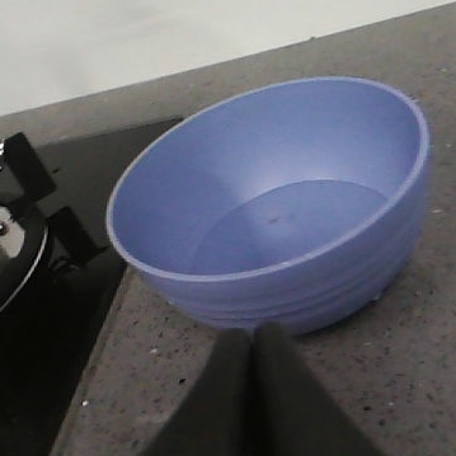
remaining TCP advance to the light-blue bowl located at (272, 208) = 227 mm
the light-blue bowl left/right of gripper = right
